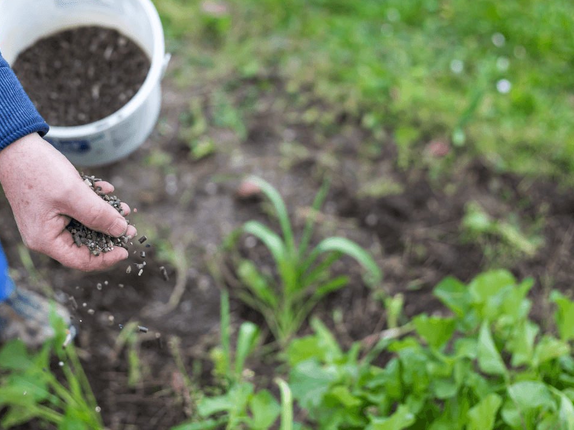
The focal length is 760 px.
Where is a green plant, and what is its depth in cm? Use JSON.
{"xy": [295, 268], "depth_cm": 103.7}
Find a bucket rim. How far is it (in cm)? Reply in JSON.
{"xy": [156, 40], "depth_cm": 83.5}
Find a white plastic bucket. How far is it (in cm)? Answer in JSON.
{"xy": [75, 8], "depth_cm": 94.1}
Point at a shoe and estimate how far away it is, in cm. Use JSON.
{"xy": [26, 319], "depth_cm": 100.0}
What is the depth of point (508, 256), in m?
1.095
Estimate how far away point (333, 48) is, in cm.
136.7
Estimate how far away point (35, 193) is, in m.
0.626
